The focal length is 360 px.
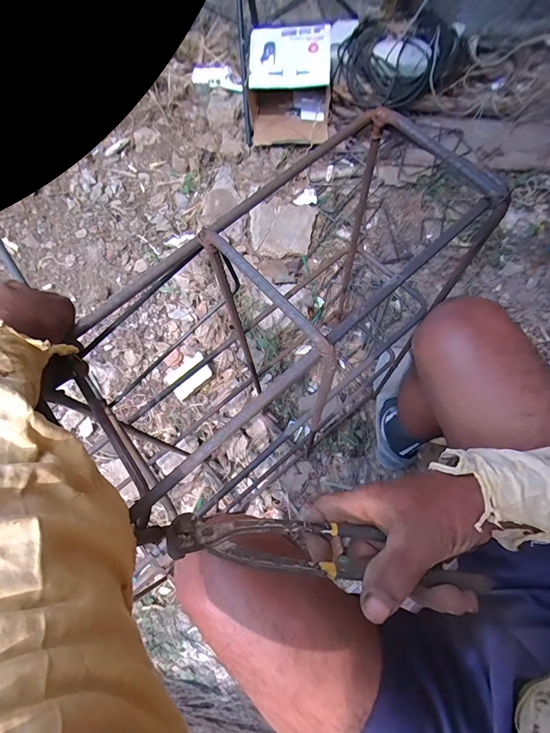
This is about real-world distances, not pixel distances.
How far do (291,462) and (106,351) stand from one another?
52.1cm

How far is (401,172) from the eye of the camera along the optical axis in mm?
973

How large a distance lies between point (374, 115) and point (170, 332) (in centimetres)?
67.0

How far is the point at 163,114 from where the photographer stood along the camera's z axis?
1.060 meters

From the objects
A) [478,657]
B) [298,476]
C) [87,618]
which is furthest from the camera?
[298,476]

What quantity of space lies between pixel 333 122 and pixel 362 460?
92.7cm

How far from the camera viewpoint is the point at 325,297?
0.894 m

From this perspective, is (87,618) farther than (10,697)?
Yes

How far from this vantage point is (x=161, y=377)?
85.7 cm

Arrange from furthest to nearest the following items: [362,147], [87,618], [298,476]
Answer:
[362,147] → [298,476] → [87,618]

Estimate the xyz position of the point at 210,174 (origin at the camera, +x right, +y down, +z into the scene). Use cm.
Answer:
(-18.4, -54.5, 101.8)

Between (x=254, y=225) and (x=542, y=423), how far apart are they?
0.800 metres

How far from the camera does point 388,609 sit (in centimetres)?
21.9

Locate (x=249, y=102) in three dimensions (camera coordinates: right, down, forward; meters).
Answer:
(-0.070, -0.736, 1.001)

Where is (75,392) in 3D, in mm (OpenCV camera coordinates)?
(-468, 61, 842)

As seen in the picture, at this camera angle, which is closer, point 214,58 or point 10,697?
point 10,697

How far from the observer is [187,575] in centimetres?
30.1

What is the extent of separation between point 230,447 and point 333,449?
0.226 metres

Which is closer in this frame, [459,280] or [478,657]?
[478,657]

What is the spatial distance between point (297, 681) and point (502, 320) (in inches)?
14.19

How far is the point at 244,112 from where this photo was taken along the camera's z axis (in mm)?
1019

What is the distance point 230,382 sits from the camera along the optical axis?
84.4cm

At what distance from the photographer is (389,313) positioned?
85.8 centimetres
